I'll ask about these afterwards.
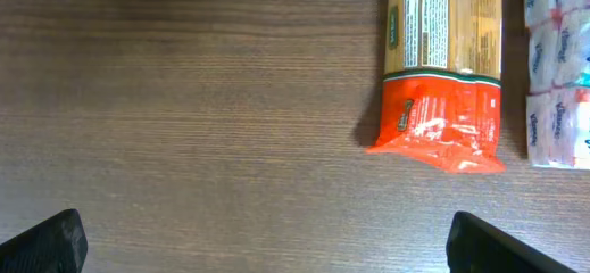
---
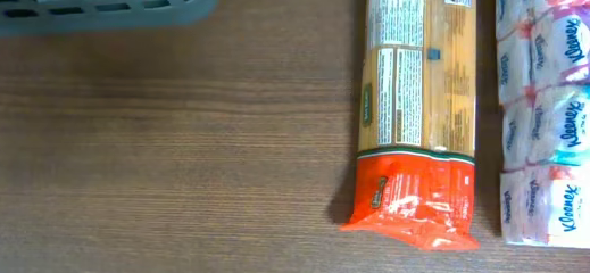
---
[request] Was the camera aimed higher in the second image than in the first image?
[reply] yes
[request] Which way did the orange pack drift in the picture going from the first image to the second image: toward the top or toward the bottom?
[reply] toward the bottom
